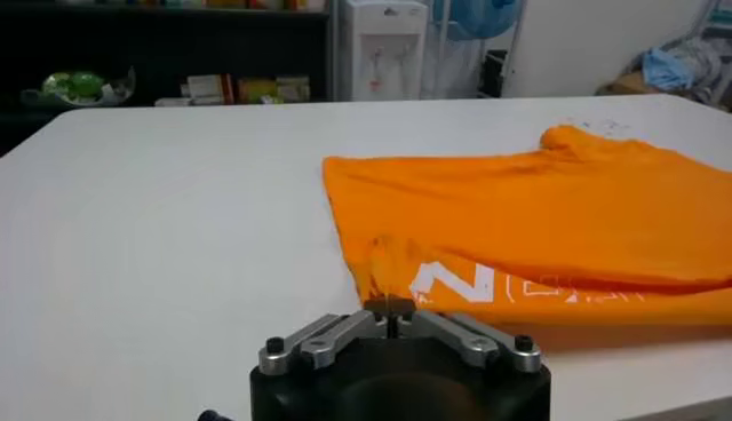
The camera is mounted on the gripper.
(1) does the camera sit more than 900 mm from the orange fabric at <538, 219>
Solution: Nope.
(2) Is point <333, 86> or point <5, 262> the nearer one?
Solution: That would be point <5, 262>.
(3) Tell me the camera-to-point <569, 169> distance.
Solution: 486 mm or so.
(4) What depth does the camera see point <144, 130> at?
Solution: Approximately 546 mm.
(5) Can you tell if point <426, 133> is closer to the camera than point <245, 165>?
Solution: Nope.
